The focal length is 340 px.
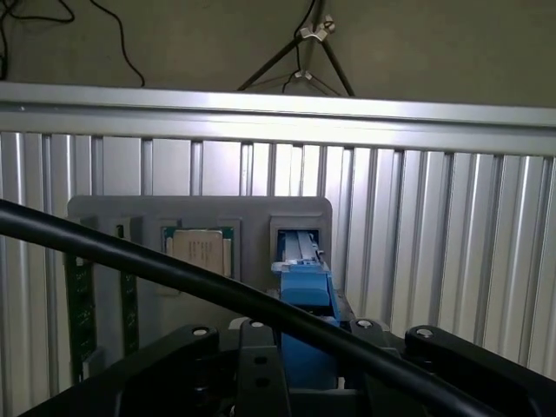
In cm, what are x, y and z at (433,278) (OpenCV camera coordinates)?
(12.9, 5.5, 28.1)

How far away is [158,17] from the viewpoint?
3.537 ft

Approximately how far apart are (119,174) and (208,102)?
91mm

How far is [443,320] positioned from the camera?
28.5cm

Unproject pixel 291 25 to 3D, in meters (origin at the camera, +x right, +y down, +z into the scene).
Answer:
(0.044, -0.599, 1.089)

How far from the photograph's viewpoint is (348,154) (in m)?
0.273

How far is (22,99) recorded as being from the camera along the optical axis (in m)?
0.262

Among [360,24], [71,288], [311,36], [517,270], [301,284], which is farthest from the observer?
[360,24]

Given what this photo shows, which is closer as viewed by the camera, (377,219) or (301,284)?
(301,284)

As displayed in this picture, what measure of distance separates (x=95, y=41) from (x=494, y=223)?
48.34 inches

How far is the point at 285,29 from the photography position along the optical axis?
108.9cm

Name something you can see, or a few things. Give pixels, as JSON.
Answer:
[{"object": "black cable", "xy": [174, 273]}]

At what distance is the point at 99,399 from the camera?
7.2cm

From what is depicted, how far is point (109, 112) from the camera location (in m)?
0.266

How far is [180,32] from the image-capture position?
3.551ft

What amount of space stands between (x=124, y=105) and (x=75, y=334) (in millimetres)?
181

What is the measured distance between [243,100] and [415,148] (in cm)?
14.2

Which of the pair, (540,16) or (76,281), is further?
(540,16)
